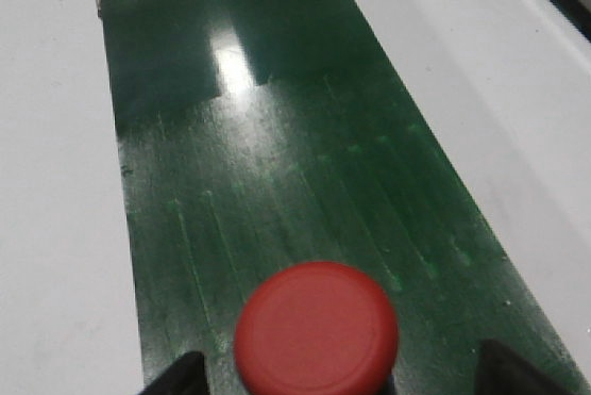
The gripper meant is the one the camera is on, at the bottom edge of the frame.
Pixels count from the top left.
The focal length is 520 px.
gripper line to the green conveyor belt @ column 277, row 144, vertical (wrist cam) - up by 1.1 in
gripper line to the red button, vertical (wrist cam) - up by 0.5 in
the red button lateral position vs fingertips - left by 0.3 in
end effector to the green conveyor belt axial - 6.1 in
TCP lateral offset to the green conveyor belt - left by 1.3 in
